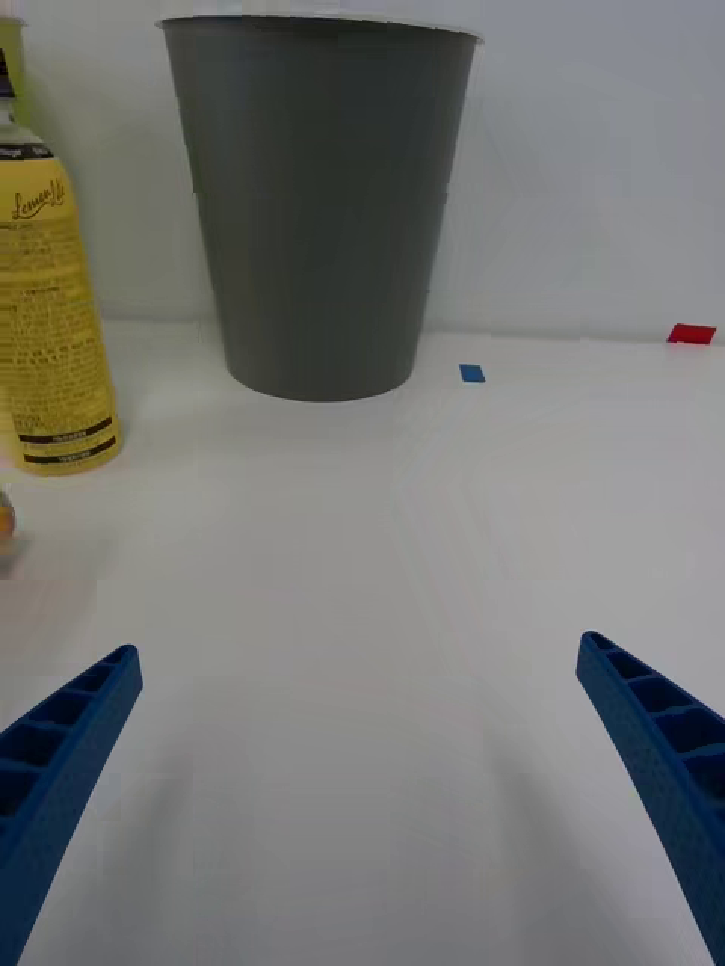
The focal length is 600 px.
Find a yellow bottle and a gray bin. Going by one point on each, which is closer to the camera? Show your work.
Yellow bottle: pixel (55, 325), depth: about 30.1 cm
Gray bin: pixel (319, 212), depth: about 36.5 cm
Comparison: 30.1 < 36.5
Answer: yellow bottle
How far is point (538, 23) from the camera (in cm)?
46.0
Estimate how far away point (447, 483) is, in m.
0.357
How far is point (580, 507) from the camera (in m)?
0.342
